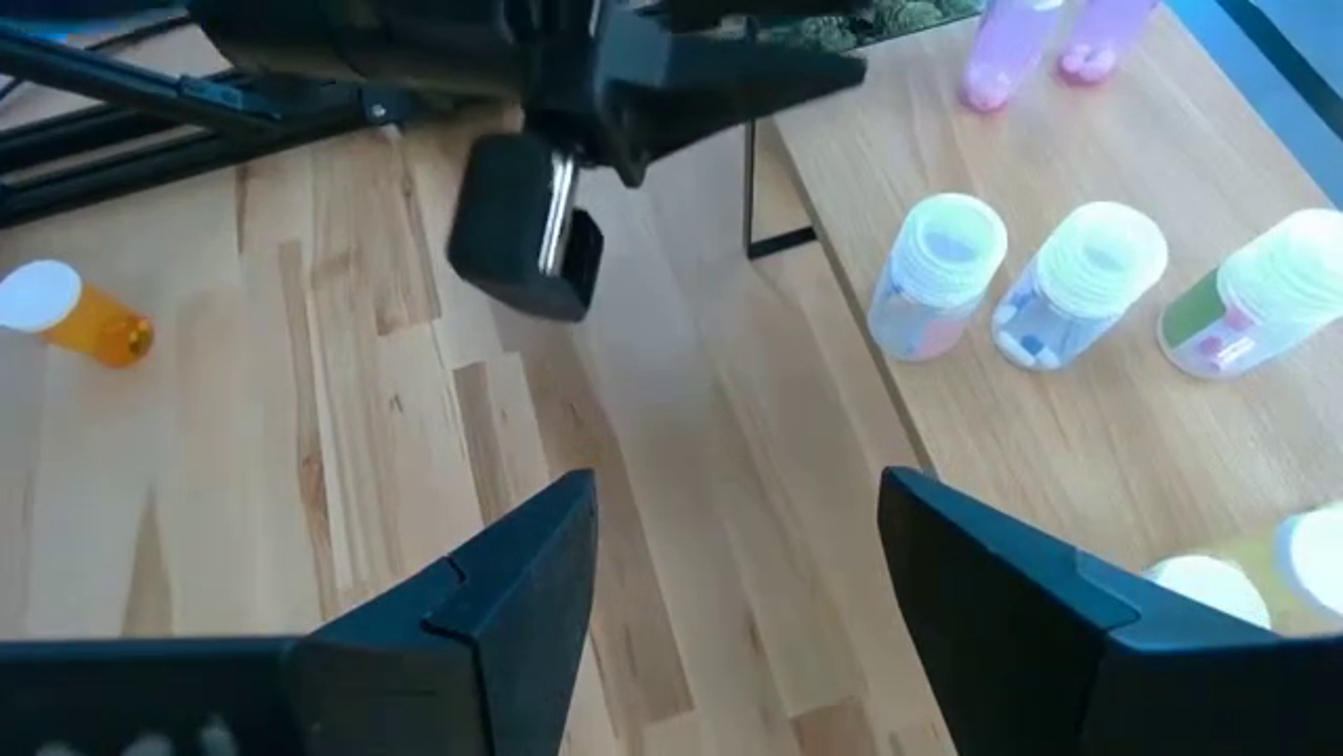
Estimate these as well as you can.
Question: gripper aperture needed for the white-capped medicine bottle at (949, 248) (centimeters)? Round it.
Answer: about 3 cm

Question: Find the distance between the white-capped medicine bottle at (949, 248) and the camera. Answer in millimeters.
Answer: about 222 mm

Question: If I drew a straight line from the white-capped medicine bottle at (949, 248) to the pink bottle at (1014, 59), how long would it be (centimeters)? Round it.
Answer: about 12 cm

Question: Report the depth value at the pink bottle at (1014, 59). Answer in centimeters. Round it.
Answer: about 28 cm

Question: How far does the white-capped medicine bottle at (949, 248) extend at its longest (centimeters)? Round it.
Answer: about 6 cm

